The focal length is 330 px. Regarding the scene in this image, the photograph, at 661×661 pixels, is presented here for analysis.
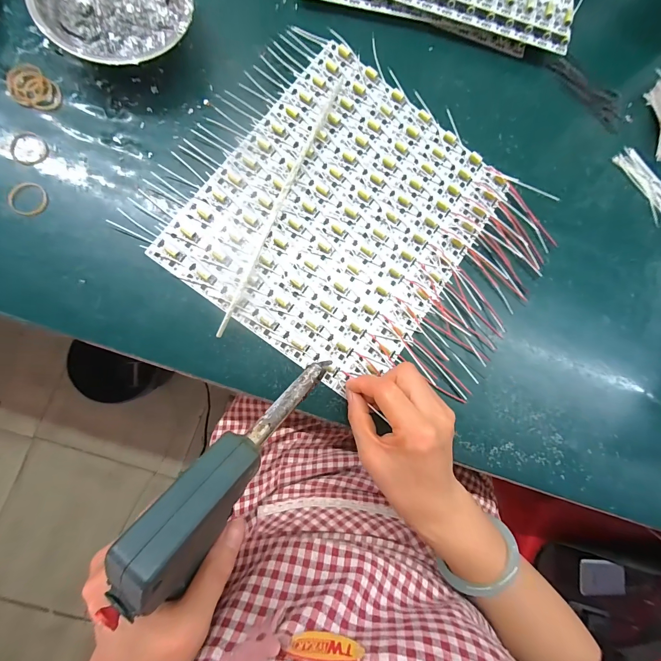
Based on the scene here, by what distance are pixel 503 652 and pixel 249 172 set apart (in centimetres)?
40.7

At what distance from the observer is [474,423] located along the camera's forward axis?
320 mm

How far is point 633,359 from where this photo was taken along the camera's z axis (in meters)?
0.359

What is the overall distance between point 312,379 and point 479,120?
0.338m

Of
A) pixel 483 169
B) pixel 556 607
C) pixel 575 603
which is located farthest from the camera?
pixel 575 603

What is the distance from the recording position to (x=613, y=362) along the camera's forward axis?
1.150ft

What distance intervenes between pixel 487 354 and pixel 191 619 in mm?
309

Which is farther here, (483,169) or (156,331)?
(483,169)

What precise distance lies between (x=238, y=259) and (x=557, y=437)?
1.185 feet

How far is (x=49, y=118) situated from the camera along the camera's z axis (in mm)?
292

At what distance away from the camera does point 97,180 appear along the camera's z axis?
0.290 metres

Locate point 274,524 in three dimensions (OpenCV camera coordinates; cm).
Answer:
(-5.5, 19.0, 32.0)

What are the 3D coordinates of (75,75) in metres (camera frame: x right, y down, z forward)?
(-0.232, -0.232, 0.297)

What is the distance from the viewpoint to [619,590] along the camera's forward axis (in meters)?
0.511

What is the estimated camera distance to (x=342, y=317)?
1.023 feet

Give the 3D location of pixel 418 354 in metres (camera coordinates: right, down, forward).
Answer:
(0.086, 0.024, 0.318)

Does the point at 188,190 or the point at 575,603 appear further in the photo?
the point at 575,603

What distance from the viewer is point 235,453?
7.46 inches

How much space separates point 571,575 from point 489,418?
46.1cm

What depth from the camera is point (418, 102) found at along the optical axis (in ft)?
1.116

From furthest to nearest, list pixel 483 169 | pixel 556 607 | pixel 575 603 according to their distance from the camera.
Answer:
pixel 575 603
pixel 483 169
pixel 556 607

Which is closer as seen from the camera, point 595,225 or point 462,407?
point 462,407

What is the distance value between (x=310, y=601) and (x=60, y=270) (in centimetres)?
32.7
